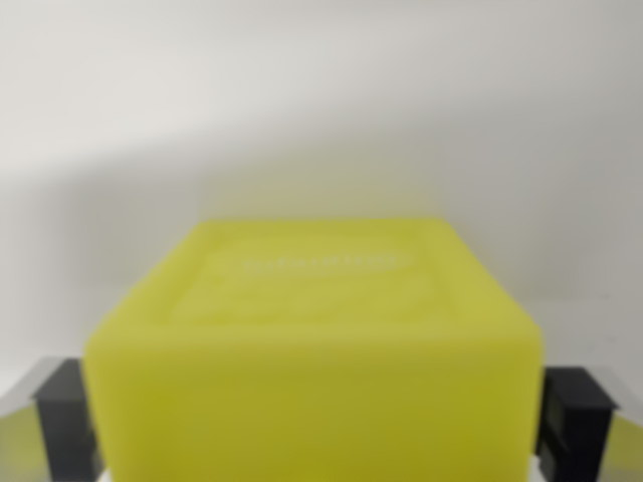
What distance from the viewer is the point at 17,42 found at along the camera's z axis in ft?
0.321

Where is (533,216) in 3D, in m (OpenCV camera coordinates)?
(0.044, -0.006, 0.109)

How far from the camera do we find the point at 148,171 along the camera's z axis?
0.346ft

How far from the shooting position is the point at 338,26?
0.319 feet

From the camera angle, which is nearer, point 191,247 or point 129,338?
point 129,338

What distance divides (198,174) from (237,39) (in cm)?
2.8

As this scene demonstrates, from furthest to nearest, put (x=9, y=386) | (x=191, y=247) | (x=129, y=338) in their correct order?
(x=9, y=386)
(x=191, y=247)
(x=129, y=338)

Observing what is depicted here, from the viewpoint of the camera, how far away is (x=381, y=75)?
10.0 cm

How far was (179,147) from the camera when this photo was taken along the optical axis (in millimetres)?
104

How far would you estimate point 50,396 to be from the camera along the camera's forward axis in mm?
87

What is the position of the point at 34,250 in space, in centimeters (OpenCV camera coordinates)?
(-6.4, 0.2, 11.1)

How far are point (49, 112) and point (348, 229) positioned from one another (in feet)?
0.209

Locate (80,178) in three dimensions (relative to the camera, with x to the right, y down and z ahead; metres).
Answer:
(-0.051, -0.013, 0.106)

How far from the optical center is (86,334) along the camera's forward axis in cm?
11.7

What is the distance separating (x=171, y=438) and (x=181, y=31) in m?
0.074

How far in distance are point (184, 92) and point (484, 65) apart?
5.9 centimetres

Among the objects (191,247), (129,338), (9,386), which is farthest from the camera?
(9,386)

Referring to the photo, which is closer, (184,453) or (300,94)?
(184,453)

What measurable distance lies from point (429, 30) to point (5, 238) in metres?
0.098

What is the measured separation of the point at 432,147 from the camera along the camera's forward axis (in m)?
0.104

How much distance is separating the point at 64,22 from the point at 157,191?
0.035m

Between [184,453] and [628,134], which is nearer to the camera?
[184,453]

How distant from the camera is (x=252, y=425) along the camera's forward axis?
0.061m
